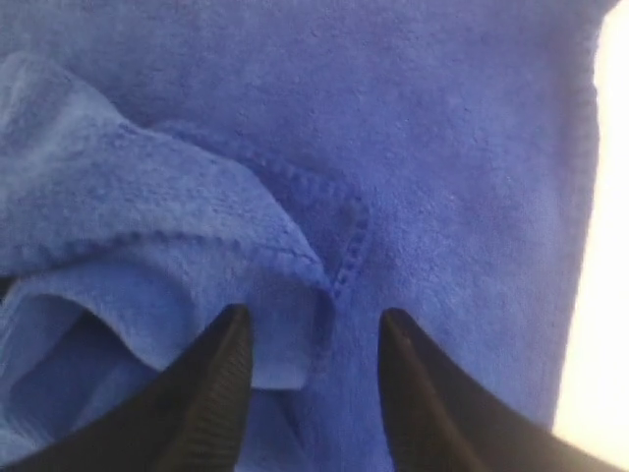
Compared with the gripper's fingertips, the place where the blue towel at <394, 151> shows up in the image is higher.
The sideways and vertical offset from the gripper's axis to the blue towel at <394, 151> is 3 centimeters right and 4 centimeters up.
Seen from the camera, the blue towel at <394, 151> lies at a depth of 15 centimeters.
